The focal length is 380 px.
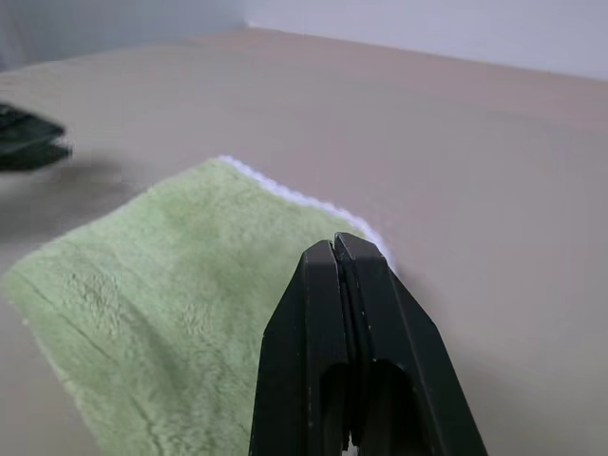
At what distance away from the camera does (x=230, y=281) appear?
0.161 m

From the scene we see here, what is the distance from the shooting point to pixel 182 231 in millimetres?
191

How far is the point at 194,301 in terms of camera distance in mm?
152

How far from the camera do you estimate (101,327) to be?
0.143 m

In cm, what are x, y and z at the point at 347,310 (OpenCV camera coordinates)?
(0.9, 1.5, 6.8)

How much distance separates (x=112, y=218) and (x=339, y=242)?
6.39 inches

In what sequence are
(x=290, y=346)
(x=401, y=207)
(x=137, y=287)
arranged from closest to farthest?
(x=290, y=346) < (x=137, y=287) < (x=401, y=207)

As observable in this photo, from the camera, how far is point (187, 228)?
0.629ft

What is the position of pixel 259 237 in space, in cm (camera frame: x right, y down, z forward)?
(-1.9, 0.5, 18.4)

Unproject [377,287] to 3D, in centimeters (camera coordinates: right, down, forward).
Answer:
(1.4, 1.1, 6.9)

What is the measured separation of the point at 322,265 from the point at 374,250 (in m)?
0.013

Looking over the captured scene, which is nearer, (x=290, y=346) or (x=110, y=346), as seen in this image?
(x=290, y=346)

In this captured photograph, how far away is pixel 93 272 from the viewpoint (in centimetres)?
17.0

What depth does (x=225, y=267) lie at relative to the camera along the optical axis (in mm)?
168

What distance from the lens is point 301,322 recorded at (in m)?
0.066

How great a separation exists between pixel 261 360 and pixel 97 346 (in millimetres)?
105

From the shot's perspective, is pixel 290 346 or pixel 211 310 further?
pixel 211 310

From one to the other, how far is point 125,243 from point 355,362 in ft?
0.519

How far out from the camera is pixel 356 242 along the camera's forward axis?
3.38 inches

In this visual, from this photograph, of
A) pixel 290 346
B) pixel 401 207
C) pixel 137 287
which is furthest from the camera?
pixel 401 207

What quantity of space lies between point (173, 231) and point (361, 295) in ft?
0.477

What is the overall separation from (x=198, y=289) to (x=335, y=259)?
0.095 metres
